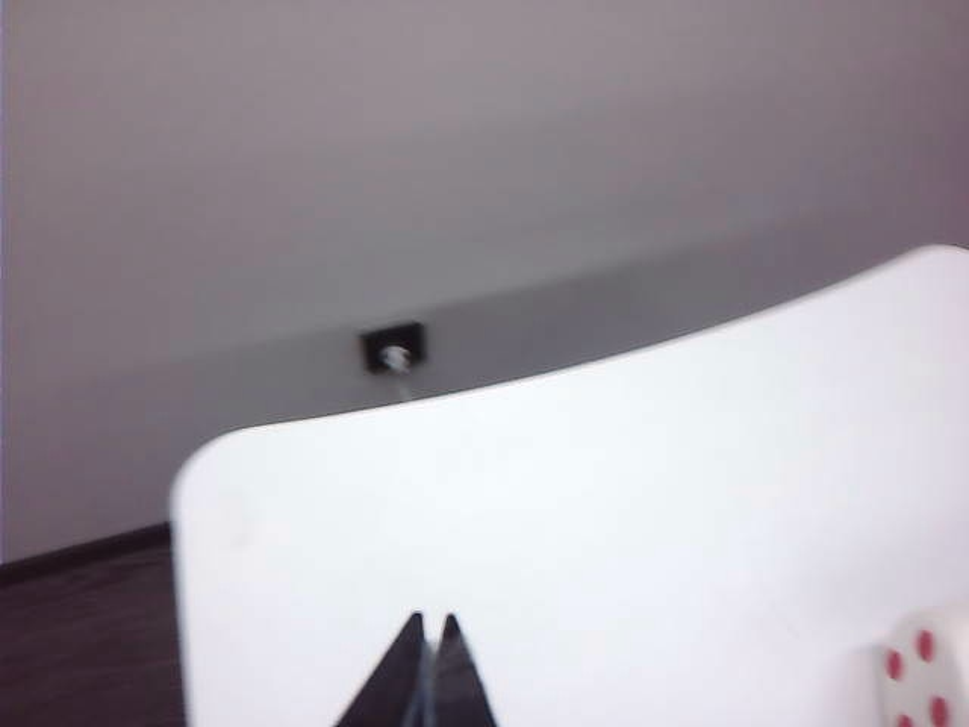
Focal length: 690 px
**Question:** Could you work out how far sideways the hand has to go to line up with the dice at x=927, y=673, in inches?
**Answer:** 8.8 inches right

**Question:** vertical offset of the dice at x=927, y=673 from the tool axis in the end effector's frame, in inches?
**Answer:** 8.8 inches down

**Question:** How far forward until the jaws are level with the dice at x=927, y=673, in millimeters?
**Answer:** 165 millimeters

